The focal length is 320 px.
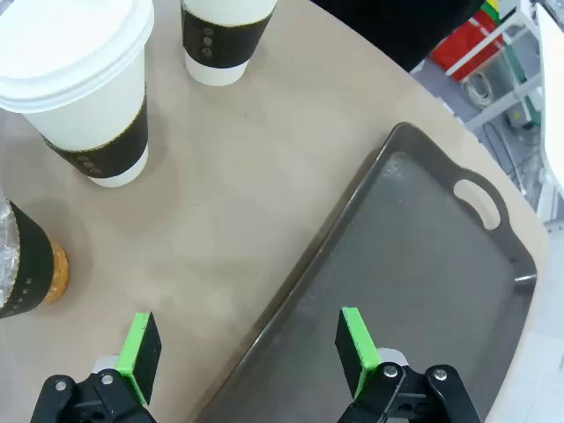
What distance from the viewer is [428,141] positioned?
0.31 meters

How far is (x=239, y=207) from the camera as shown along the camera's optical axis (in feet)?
0.87

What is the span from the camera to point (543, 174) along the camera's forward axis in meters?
1.78

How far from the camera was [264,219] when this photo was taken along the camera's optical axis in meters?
0.27

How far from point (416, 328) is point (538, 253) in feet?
0.94

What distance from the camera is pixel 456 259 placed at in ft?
1.05

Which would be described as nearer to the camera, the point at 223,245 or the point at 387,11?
the point at 223,245

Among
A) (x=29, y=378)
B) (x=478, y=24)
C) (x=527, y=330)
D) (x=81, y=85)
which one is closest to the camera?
(x=81, y=85)

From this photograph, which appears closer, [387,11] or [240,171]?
[240,171]

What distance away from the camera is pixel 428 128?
0.35 meters

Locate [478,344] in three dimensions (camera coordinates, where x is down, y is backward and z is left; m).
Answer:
(0.147, -0.309, -0.233)

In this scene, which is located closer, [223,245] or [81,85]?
[81,85]

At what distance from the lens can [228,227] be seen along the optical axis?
26.0 cm

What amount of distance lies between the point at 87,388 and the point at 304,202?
0.23m

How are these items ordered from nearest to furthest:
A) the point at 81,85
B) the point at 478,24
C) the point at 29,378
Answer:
the point at 81,85 < the point at 29,378 < the point at 478,24

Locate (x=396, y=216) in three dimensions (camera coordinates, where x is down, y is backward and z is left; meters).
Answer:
(-0.004, -0.306, -0.114)

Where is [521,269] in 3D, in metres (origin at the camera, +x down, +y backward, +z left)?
(0.066, -0.344, -0.323)

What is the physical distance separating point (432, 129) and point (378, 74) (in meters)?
0.10

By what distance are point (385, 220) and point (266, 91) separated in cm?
17.3

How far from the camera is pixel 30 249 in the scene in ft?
0.44

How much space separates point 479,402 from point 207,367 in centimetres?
30.7

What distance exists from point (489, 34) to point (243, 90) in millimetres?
1994

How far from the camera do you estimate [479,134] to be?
1777mm
